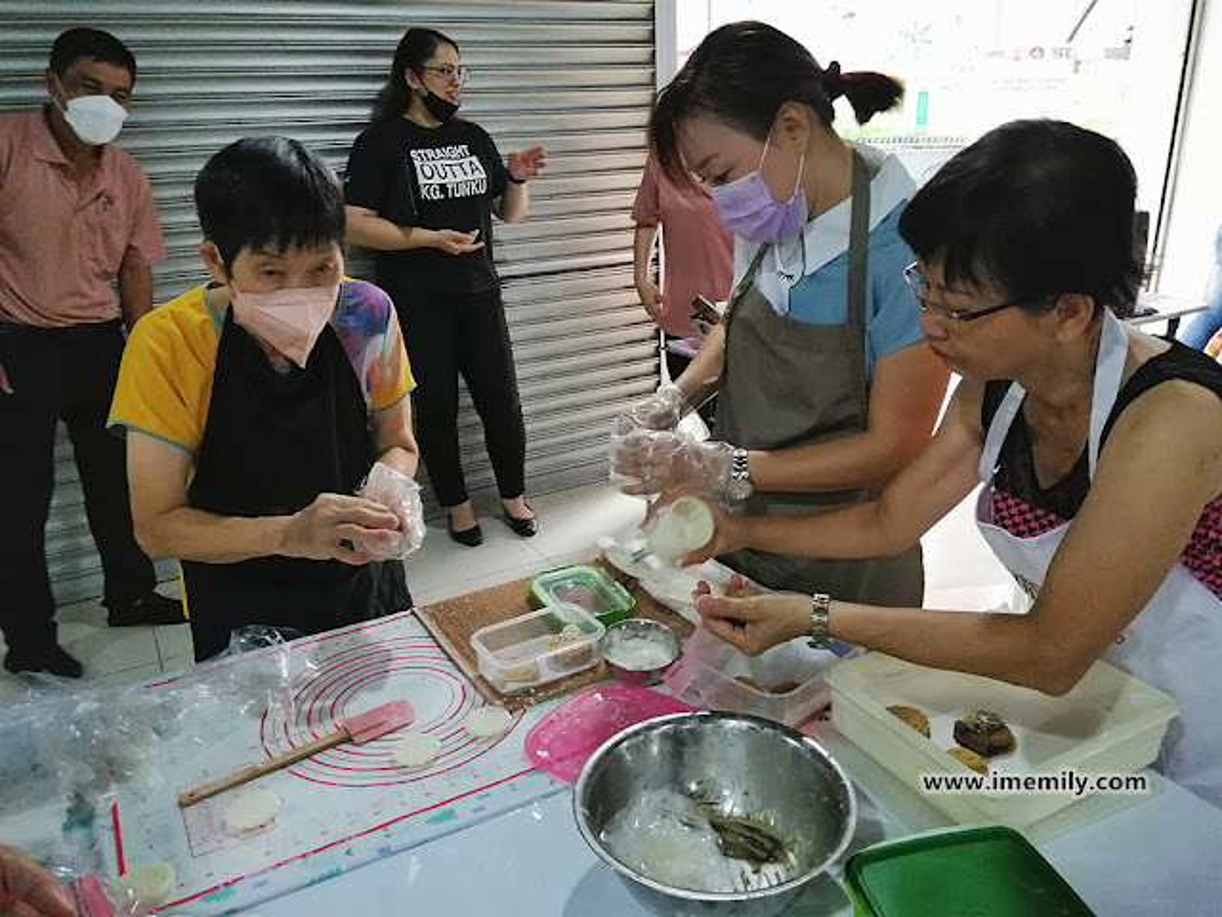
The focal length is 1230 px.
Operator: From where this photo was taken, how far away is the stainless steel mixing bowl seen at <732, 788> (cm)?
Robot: around 138.6 cm
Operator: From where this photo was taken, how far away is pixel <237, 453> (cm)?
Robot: around 173.6 cm
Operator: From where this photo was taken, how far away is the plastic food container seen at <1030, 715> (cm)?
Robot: around 143.8 cm
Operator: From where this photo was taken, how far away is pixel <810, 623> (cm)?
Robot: around 148.4 cm
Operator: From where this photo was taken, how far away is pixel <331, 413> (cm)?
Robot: around 179.6 cm
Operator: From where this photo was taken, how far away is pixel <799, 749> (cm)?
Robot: around 134.8 cm
